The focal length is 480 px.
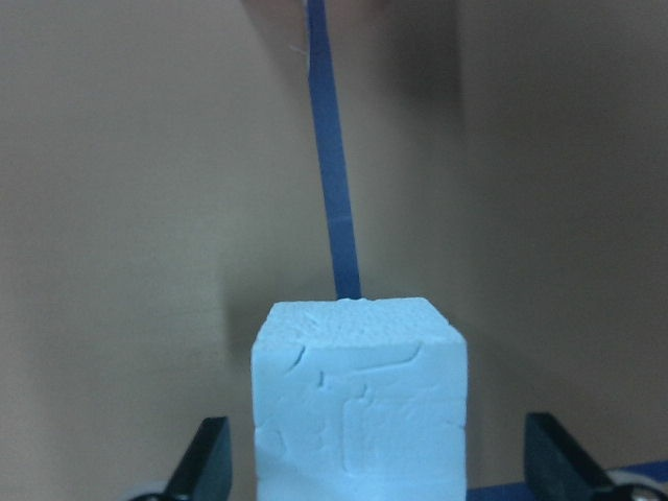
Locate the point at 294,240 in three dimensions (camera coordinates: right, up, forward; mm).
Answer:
(-17, 3, 186)

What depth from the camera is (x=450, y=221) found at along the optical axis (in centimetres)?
18.7

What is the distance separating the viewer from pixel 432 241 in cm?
18.8

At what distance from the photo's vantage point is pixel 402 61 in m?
0.180

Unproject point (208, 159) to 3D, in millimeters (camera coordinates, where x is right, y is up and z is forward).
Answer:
(-49, 34, 181)

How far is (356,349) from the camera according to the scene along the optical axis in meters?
0.134

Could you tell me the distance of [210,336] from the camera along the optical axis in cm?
18.9

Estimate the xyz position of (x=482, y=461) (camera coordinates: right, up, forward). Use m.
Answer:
(0.059, -0.087, 0.198)

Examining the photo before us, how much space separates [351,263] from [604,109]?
114 mm

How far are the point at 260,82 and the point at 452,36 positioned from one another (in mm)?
74

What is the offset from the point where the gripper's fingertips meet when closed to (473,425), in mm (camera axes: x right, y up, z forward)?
(43, -13, 36)

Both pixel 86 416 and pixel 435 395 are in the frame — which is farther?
pixel 86 416

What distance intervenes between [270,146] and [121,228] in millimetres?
64

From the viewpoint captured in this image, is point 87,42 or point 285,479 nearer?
point 285,479

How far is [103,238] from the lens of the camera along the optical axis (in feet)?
0.601

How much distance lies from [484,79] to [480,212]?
0.163ft

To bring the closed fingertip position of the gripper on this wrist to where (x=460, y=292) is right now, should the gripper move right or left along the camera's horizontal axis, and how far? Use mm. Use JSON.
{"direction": "right", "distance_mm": 36}

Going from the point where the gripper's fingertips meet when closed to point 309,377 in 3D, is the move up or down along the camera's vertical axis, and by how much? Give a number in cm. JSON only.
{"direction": "up", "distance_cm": 2.3}

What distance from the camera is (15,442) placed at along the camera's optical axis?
19.0 centimetres

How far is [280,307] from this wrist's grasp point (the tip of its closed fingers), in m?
0.054

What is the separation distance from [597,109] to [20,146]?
218mm

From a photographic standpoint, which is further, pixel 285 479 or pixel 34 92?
pixel 34 92

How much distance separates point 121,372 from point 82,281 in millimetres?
38

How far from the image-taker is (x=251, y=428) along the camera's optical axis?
19.3 centimetres

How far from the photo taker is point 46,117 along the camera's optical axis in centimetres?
17.8
